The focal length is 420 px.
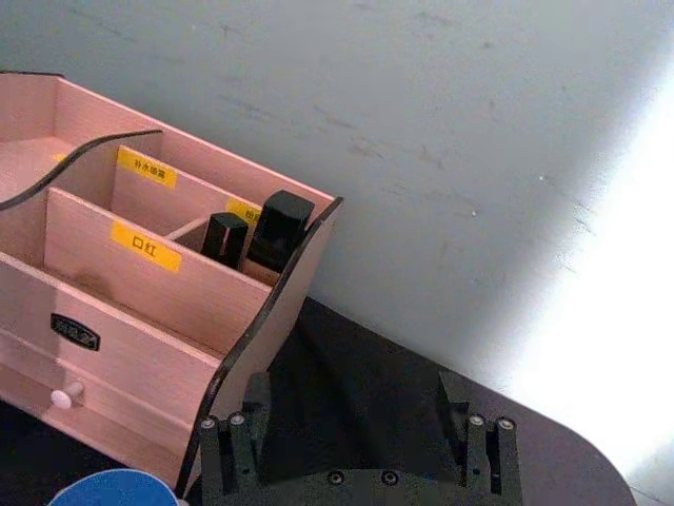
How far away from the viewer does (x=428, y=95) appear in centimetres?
35.8

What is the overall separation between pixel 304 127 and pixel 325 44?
74 millimetres

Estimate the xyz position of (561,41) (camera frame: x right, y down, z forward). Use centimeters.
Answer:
(17.6, -16.4, 31.8)

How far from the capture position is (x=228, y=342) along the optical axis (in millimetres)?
270

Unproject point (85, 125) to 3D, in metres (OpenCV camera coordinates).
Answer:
(-0.222, -0.114, 0.368)

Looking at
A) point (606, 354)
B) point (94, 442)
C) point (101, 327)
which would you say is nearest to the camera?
point (101, 327)

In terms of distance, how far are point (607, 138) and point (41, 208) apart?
41.8 centimetres

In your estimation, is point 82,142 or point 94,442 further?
point 82,142

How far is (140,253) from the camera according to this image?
0.260m

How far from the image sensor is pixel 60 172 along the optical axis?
10.47 inches

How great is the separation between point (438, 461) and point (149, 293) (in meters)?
0.242

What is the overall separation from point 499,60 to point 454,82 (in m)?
0.038

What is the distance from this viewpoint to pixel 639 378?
0.389m

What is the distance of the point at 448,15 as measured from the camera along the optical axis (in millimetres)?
334

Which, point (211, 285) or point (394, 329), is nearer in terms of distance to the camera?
point (211, 285)

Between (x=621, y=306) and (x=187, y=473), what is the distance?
378 mm

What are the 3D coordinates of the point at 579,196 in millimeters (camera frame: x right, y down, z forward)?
(210, -48, 352)

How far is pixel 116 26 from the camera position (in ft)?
1.376

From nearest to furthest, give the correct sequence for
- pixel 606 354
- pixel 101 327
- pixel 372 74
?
pixel 101 327 → pixel 372 74 → pixel 606 354

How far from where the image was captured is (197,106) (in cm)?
42.4

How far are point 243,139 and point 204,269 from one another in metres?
0.211

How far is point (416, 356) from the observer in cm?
41.1

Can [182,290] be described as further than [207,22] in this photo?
No
